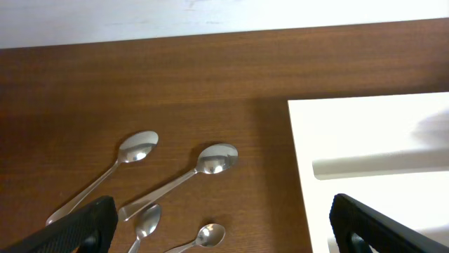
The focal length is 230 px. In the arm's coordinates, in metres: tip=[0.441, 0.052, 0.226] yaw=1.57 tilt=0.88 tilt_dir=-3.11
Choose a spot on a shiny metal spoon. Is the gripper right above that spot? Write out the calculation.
Shiny metal spoon: at (137, 146)
Going straight down, the gripper lands at: (228, 222)
Offset right in the image ≈ -0.137 m
Offset up in the image ≈ 0.104 m
Image right, in the arm's axes = (cos(yaw), sin(yaw)) = (cos(1.57), sin(1.57)) = (0.001, 1.000)
Image up, in the arm's axes = (-sin(yaw), cos(yaw)) = (-1.000, 0.001)
Move = offset right * image right + offset up * image up = -0.137 * (0.001, 1.000) + 0.104 * (-1.000, 0.001) = (-0.104, -0.137) m
New position = tip + move = (0.441, 0.052) + (-0.104, -0.137) = (0.337, -0.085) m
Length of the move = sqrt((-0.104)^2 + (-0.137)^2) = 0.172 m
Lined up (within 0.02 m)? 0.172 >= 0.02, so no
